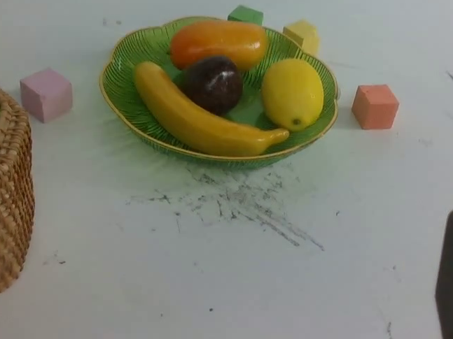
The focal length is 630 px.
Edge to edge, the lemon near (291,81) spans 6.3 cm.
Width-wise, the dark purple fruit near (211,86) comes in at 5.6 cm.
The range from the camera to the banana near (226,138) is 58.6 cm.
